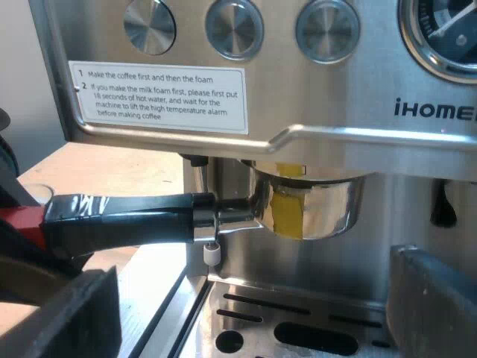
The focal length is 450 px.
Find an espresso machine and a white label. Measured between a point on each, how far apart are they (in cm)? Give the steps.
Espresso machine: at (318, 118), depth: about 15.9 cm
White label: at (158, 96), depth: about 17.1 cm
Offset in the image plane: about 5.9 cm
Depth offset = 17.1 - 15.9 = 1.2 cm
Total distance = sqrt(offset in the image plane^2 + depth offset^2) = sqrt(5.9^2 + 1.2^2) = 6.0 cm
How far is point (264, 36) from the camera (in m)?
0.149
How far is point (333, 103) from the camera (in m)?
0.154
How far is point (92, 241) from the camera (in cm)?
22.2
